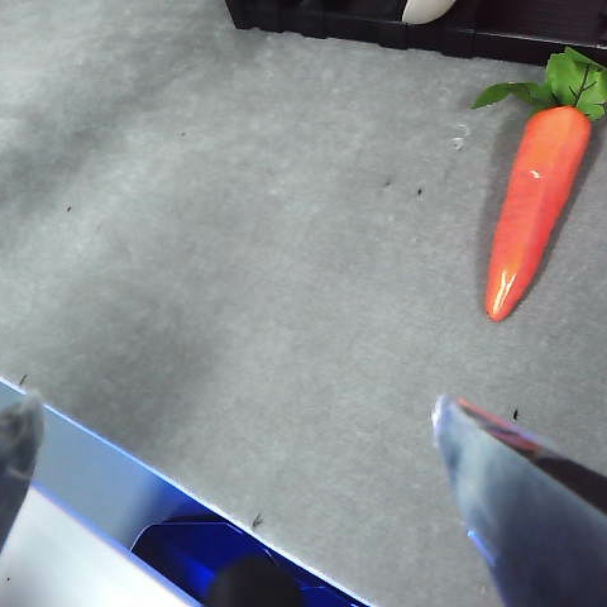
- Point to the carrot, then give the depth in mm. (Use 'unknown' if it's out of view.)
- x=534, y=210, 341 mm
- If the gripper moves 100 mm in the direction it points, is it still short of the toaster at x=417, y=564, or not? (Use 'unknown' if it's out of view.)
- unknown
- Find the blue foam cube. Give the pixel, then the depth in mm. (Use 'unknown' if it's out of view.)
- unknown
